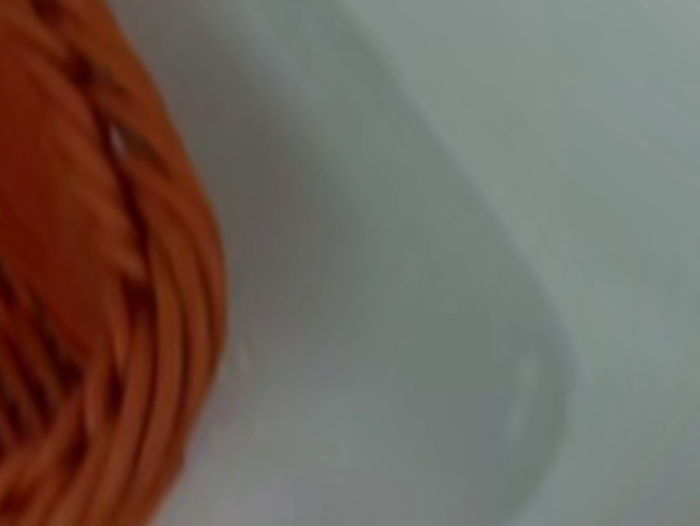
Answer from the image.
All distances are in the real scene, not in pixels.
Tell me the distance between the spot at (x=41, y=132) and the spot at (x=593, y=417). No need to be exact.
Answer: 108 mm.
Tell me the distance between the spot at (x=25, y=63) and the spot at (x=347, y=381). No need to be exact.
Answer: 92 mm.
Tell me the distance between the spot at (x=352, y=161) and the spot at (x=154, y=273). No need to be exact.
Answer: 111 mm.
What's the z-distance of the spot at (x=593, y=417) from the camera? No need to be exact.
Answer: 253 mm.
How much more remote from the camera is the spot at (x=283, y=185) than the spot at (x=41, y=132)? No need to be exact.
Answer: 80 mm.
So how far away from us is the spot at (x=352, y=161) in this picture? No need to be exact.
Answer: 285 mm.
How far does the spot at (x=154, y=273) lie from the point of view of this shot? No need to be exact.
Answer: 179 mm.
